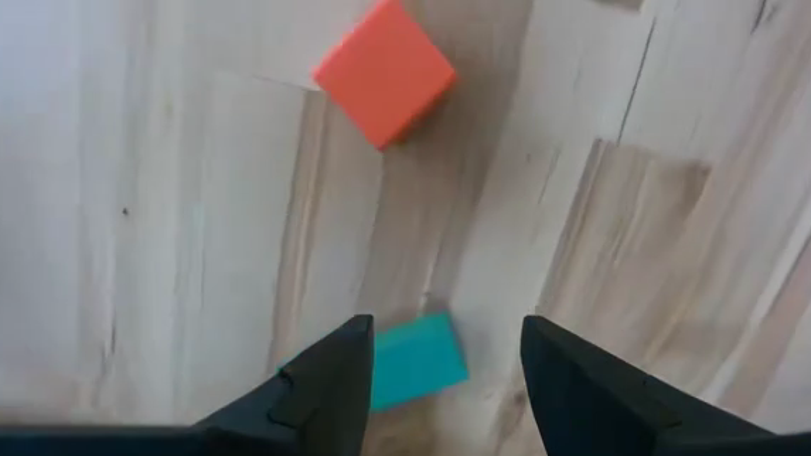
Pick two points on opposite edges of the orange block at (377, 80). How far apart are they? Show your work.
Actual size ≈ 2.9 cm
Endpoints: (346, 113), (424, 34)
Size in the image = √((424 − 346)² + (113 − 34)²) = 111 px
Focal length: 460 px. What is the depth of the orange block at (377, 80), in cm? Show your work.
Distance = focal length × actual size ÷ size in the image = 460 × 2.9 ÷ 111 = 12.0 cm
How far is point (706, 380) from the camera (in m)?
0.184
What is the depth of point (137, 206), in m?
0.164
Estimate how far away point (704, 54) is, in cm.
14.5
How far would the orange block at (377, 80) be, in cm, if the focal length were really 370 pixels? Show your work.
Distance = focal length × actual size ÷ size in the image = 370 × 2.9 ÷ 111 = 9.7 cm
